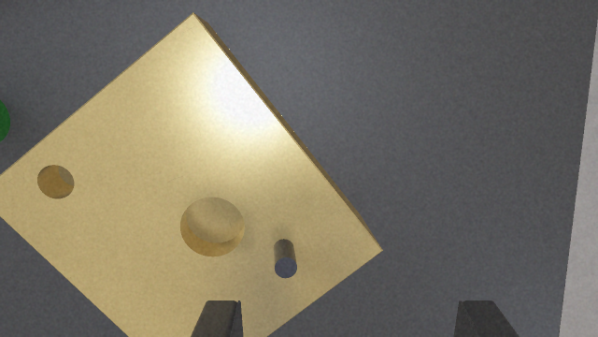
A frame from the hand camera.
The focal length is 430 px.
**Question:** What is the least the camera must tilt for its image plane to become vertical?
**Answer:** 75°

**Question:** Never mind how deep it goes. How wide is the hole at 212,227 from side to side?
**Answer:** 24 millimeters

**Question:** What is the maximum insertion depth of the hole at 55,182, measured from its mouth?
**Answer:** 16 millimeters

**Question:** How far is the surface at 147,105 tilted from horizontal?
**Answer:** 0°

